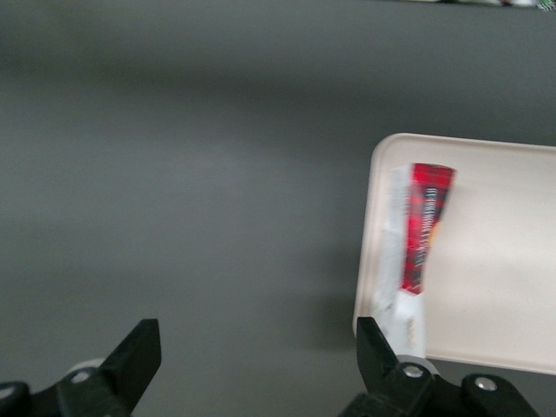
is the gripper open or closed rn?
Open, fingers wide apart
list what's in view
Pale tray, red plaid and white package, black gripper fingers, grey surface, partial item at top right edge
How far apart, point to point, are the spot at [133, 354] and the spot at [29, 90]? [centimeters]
About 46.9 centimeters
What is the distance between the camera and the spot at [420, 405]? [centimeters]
About 9.0 centimeters
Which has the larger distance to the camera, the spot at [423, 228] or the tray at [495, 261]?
The tray
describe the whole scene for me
A camera looks down at a plain grey surface, with two black gripper fingers at the bottom edge. On the right is a pale, shallow tray with rounded corners, holding a slim red plaid and white package along its left side. A sliver of something else shows at the top right edge.
